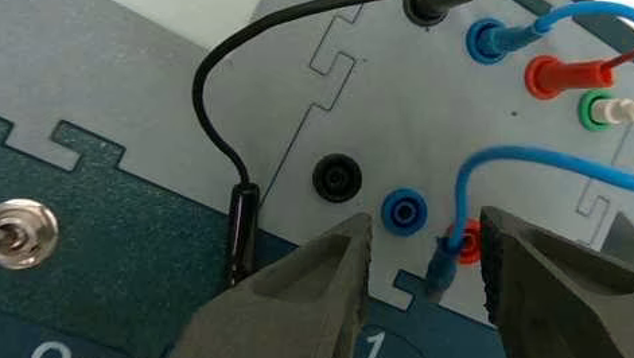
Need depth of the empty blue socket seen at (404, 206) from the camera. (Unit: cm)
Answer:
approximately 17.0 cm
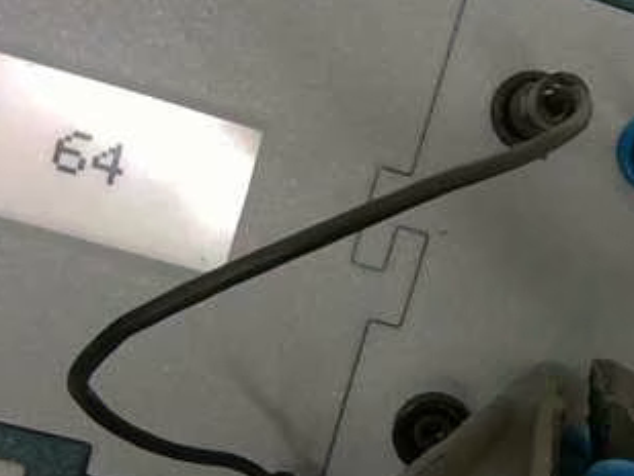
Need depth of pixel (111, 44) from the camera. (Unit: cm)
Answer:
approximately 14.9 cm
